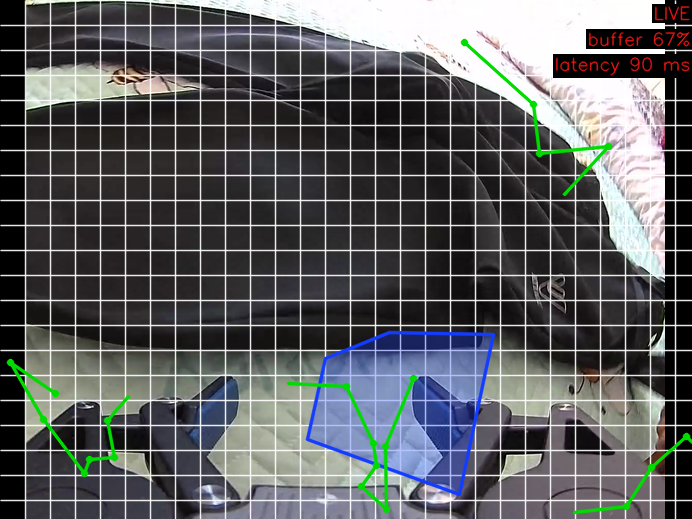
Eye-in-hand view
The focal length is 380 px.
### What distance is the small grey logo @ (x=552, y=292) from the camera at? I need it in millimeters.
268 mm

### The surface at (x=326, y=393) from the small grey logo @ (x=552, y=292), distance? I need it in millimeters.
194 mm

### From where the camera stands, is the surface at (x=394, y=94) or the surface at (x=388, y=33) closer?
The surface at (x=394, y=94)

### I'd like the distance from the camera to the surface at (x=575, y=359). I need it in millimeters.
261 mm

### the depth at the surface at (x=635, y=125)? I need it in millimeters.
740 mm

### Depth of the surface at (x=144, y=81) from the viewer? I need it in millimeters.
284 mm

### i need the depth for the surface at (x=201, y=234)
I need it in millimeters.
195 mm

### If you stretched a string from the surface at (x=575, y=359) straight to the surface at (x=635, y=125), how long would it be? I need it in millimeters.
865 mm

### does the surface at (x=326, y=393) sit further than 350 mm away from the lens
No

